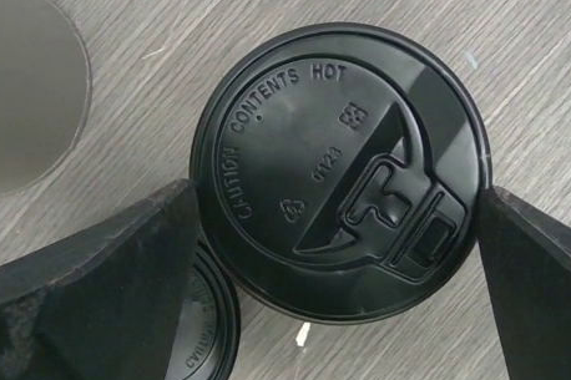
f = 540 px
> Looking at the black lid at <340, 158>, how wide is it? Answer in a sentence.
The true width of the black lid at <340, 158> is 8.0cm.
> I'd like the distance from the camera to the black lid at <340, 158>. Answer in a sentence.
The black lid at <340, 158> sits 14.6cm from the camera.
